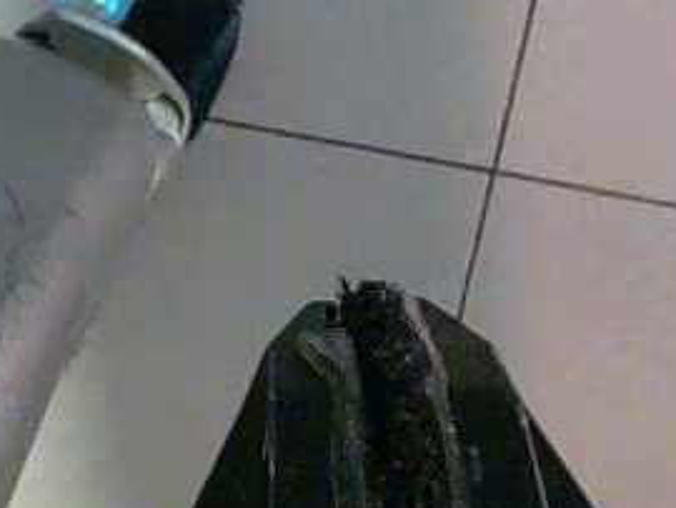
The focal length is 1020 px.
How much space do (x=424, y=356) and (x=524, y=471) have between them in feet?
0.05

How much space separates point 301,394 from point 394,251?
58.4 cm

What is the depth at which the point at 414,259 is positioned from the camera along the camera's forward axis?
673mm

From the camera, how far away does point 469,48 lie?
25.64 inches

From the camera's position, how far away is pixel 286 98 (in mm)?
642

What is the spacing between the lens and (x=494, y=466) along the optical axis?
0.264ft

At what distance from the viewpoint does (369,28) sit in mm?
640

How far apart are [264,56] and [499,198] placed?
17.8cm

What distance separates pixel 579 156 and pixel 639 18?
95 millimetres

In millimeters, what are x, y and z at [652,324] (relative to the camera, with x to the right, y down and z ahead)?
(210, 46, 700)

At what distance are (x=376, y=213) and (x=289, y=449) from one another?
585 millimetres

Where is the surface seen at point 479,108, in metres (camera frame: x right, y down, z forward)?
(0.090, -0.094, 0.660)

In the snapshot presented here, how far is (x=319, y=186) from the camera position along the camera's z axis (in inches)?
25.81

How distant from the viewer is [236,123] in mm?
640

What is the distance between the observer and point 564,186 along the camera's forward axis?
2.212 feet

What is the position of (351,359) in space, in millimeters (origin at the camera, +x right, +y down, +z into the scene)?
(1, 9, 93)

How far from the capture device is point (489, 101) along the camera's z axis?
0.66 metres
